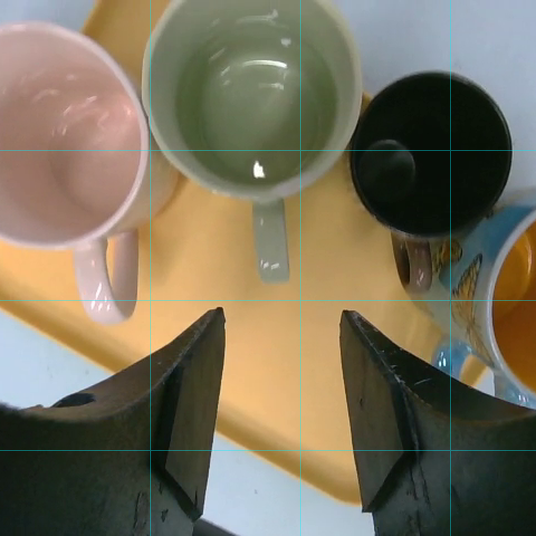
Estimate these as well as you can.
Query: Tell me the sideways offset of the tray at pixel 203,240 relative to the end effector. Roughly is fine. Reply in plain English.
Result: With respect to the gripper tips, the lateral displacement of the tray at pixel 203,240 is 5 centimetres to the left.
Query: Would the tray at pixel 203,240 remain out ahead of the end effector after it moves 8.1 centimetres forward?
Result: Yes
